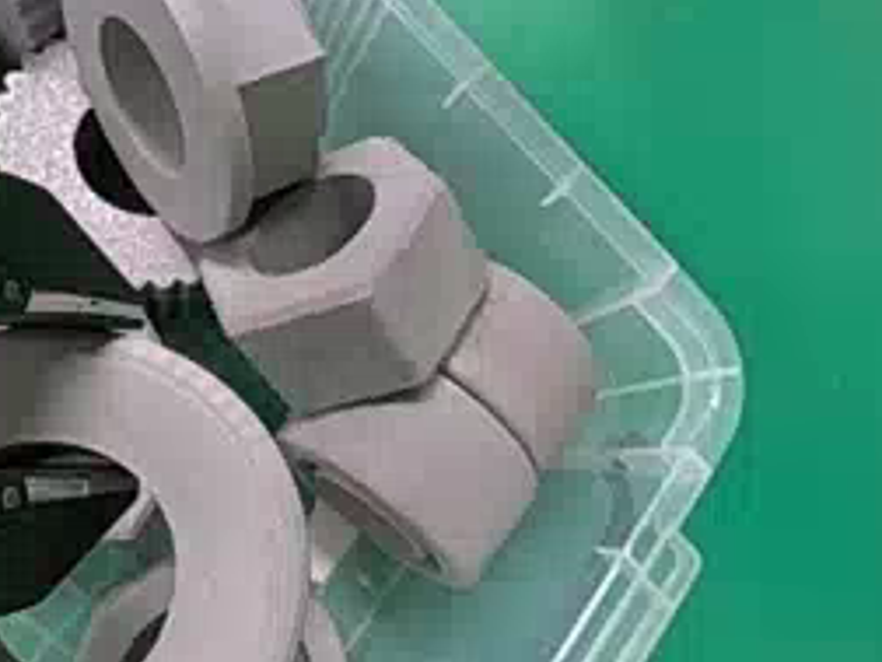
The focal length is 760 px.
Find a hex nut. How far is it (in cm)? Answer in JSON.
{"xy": [344, 285], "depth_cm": 23.0}
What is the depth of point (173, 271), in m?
0.283
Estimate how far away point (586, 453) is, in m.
0.315
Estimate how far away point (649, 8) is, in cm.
47.2
